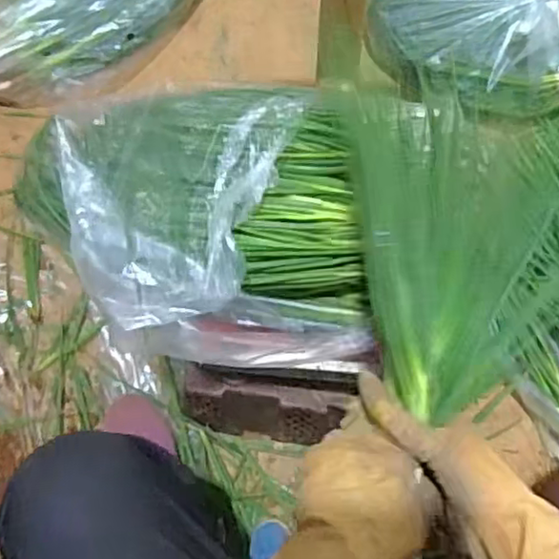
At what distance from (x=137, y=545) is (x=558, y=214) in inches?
27.61

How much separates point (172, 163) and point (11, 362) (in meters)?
0.482

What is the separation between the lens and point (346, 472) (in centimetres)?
41.8

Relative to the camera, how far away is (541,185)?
0.908m

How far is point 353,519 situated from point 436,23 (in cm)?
80.6

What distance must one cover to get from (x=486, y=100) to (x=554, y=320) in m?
0.335

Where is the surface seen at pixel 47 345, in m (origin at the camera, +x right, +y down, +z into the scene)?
(-0.327, 0.086, 0.912)

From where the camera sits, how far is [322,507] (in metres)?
0.399

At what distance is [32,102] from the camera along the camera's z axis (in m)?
1.048

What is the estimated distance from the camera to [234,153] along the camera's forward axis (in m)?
0.587

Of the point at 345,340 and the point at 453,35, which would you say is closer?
the point at 345,340

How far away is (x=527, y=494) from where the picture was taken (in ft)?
1.359

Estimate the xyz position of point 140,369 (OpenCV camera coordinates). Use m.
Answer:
(-0.188, 0.115, 0.883)

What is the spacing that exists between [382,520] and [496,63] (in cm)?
75.0

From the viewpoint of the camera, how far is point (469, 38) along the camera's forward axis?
36.50 inches

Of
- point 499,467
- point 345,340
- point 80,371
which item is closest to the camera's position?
point 499,467

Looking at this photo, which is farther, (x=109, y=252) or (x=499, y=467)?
(x=109, y=252)

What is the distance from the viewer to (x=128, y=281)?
52.1cm

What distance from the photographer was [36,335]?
3.009 feet

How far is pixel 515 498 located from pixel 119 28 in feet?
3.003

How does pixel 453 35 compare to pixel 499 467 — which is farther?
pixel 453 35

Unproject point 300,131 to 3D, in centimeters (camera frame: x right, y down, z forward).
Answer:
(2.0, -14.6, 59.8)

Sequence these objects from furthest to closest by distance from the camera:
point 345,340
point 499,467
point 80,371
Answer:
point 80,371, point 345,340, point 499,467
